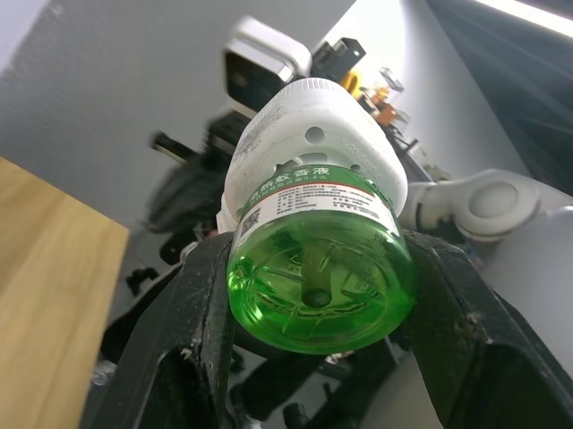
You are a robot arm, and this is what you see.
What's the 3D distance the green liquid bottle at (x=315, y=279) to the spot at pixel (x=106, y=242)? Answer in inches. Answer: 19.8 inches.
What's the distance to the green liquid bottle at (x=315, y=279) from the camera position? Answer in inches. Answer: 3.1 inches.
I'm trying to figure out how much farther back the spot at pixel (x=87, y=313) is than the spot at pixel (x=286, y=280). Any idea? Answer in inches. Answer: 12.3 inches.
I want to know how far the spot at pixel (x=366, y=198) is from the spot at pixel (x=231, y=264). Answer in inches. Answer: 1.3 inches.
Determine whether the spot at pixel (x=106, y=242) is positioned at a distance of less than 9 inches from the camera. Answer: No.
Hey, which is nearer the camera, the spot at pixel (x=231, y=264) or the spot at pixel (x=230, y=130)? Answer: The spot at pixel (x=231, y=264).
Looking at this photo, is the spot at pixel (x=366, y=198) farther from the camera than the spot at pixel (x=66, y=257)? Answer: No.
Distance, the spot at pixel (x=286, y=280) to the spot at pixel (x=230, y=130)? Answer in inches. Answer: 6.7 inches.
